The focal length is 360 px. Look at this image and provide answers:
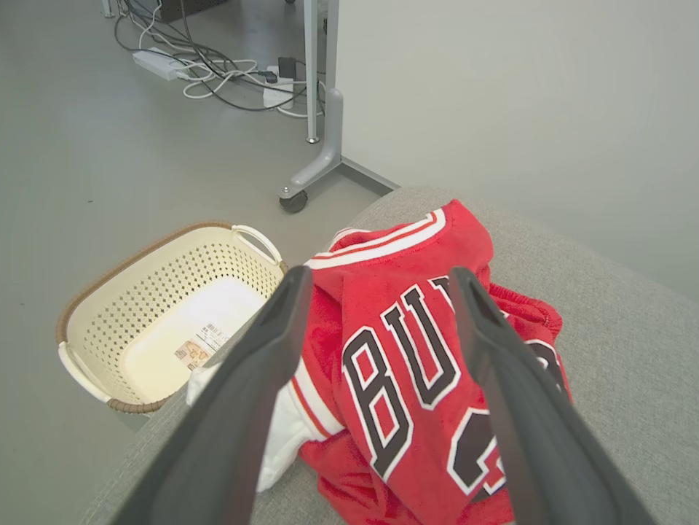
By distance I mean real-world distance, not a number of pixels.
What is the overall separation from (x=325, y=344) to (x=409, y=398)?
60 mm

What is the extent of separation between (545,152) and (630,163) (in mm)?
134

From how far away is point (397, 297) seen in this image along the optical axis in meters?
0.204

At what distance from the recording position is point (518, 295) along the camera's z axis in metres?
0.283

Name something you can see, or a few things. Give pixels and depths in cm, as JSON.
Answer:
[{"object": "red garment", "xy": [392, 378], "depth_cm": 18.2}, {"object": "grey cushion", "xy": [689, 409], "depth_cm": 25.5}, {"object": "wheeled metal leg", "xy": [333, 135], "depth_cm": 92.3}, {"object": "cream perforated basket", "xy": [116, 321], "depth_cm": 59.1}]

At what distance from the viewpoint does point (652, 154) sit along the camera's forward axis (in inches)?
19.11

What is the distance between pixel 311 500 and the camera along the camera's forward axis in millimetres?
230

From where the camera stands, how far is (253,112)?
120.8 cm

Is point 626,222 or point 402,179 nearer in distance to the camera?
point 626,222

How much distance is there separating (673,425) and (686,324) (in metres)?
0.126

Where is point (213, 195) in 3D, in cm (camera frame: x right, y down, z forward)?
(-34.1, -16.9, 93.4)

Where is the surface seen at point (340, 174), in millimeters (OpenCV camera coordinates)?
(-25, -245, 997)

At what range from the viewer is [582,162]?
0.565 meters

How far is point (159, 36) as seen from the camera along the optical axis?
1.525 meters

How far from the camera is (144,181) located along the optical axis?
0.962 metres

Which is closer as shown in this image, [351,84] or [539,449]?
[539,449]

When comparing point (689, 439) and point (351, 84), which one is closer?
point (689, 439)

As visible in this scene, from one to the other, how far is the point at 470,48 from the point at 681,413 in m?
0.593
